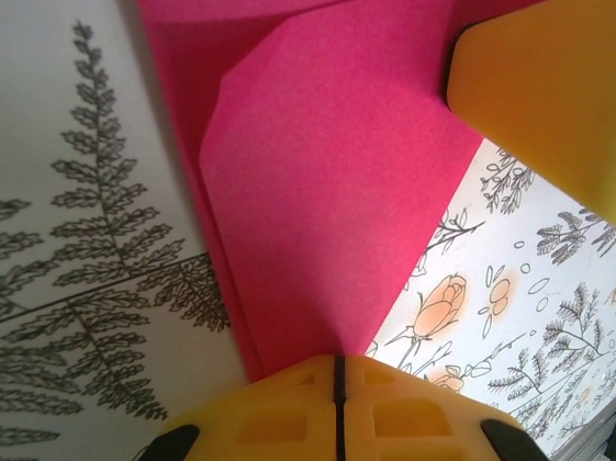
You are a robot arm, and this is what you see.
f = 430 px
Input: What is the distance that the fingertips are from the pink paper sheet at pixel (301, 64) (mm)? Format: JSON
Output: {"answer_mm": 65}
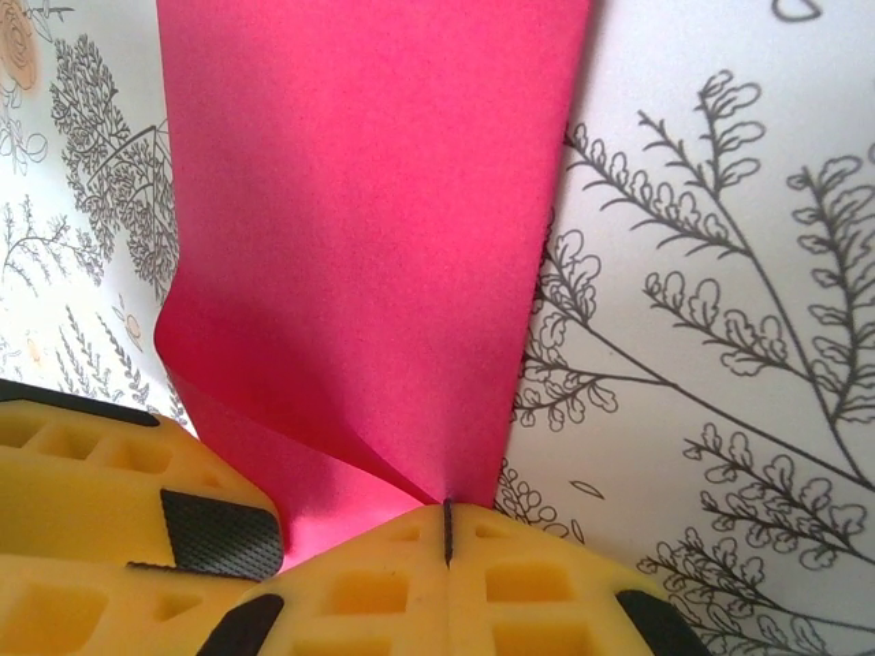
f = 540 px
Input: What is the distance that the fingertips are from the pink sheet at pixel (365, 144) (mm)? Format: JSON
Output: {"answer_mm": 66}
